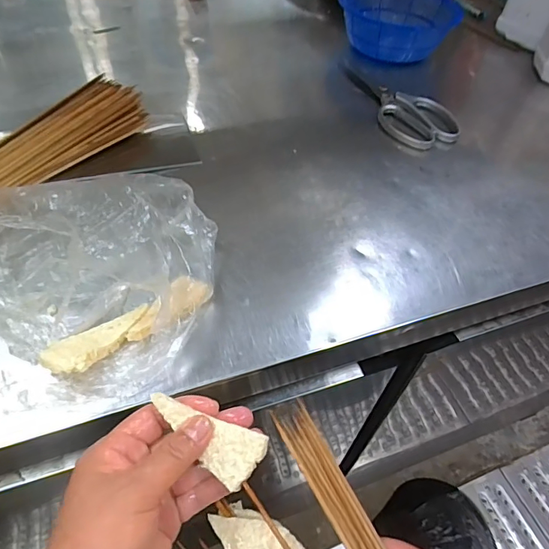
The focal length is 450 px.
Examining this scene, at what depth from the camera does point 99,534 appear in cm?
21.9

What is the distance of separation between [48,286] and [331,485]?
27.5 centimetres

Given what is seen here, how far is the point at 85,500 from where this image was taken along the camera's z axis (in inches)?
8.95

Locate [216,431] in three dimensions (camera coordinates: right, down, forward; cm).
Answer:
(-3.5, 9.4, 26.9)

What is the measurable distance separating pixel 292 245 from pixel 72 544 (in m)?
0.290

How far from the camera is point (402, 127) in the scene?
0.576 meters

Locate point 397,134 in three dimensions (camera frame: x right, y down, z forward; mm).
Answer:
(152, -173, 554)

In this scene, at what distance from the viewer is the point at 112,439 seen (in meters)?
0.262

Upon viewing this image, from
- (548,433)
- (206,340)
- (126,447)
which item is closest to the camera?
(126,447)

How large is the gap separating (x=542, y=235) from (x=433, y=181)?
124 mm

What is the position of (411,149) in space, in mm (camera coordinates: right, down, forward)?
(167, -152, 545)

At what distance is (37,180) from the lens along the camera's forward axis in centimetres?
44.4

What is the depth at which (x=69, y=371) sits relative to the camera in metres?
0.312

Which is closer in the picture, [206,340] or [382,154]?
[206,340]

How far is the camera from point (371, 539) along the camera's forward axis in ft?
0.875

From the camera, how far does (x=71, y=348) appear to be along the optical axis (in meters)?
0.326

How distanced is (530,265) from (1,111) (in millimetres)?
852

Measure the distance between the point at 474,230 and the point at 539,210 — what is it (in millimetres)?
96

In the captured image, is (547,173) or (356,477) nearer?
(547,173)

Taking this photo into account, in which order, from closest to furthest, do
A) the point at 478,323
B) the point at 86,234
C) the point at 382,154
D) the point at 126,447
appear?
the point at 126,447, the point at 86,234, the point at 478,323, the point at 382,154

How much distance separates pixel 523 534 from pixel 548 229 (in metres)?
0.868

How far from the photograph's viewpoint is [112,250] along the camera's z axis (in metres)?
0.319

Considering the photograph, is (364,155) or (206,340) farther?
(364,155)
